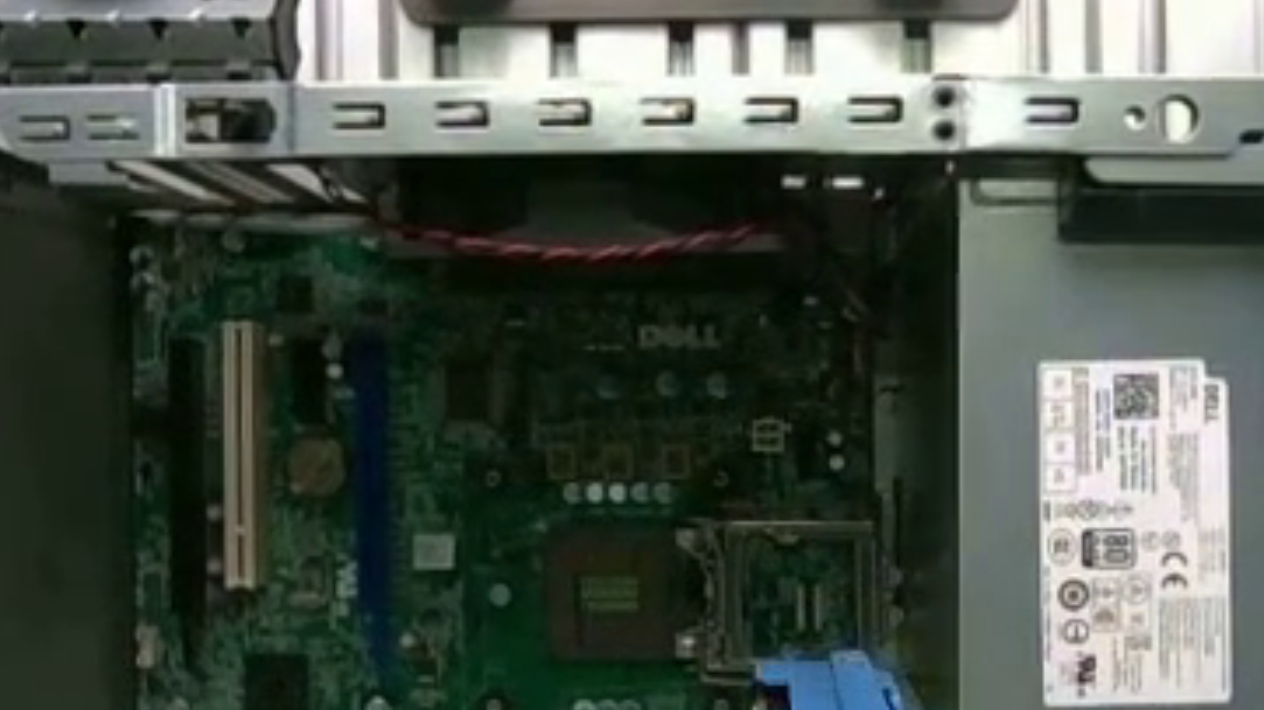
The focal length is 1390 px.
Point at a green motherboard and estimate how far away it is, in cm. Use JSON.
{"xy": [554, 547], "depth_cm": 45.1}
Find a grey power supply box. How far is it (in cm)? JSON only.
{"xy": [1136, 512], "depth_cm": 31.1}
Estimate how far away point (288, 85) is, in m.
0.295
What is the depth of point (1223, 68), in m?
0.466
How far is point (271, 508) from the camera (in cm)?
45.1
